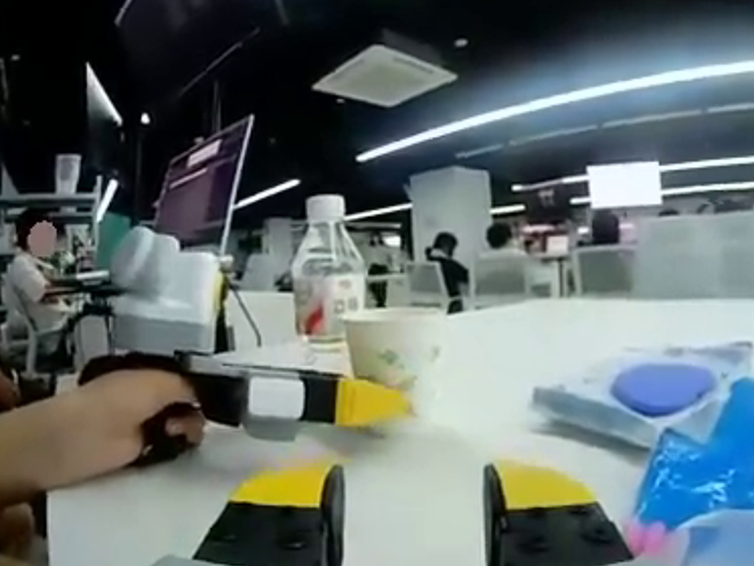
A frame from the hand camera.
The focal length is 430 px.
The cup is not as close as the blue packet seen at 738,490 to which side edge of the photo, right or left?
Right.
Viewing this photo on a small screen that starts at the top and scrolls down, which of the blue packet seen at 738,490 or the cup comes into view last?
The blue packet.
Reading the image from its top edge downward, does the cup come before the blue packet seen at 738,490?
Yes.
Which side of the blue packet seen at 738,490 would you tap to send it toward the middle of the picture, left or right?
Right.
